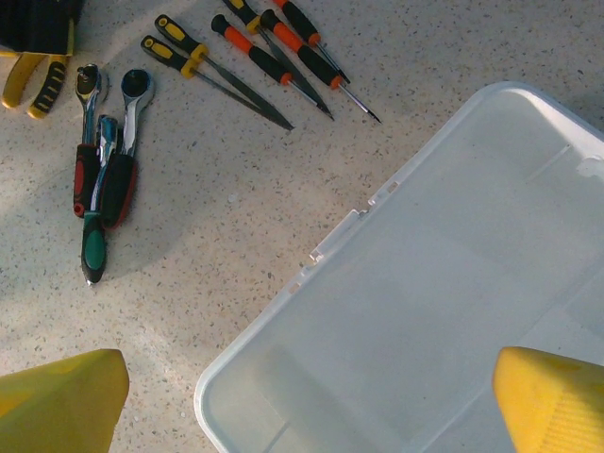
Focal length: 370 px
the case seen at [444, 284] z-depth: 0.26 m
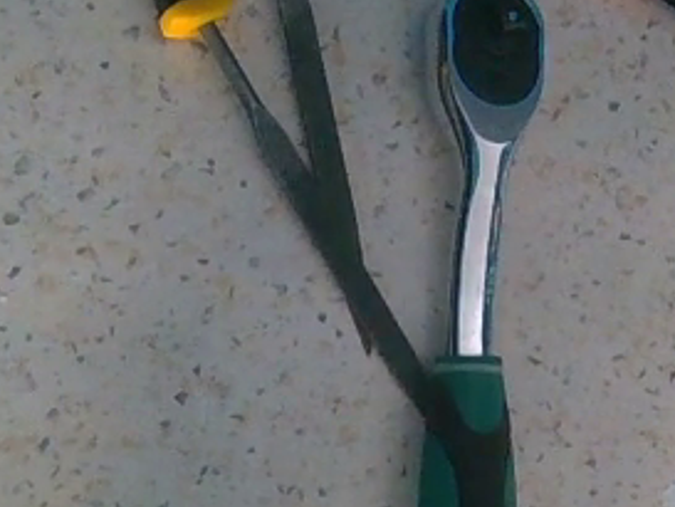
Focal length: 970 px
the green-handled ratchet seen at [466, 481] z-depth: 0.21 m
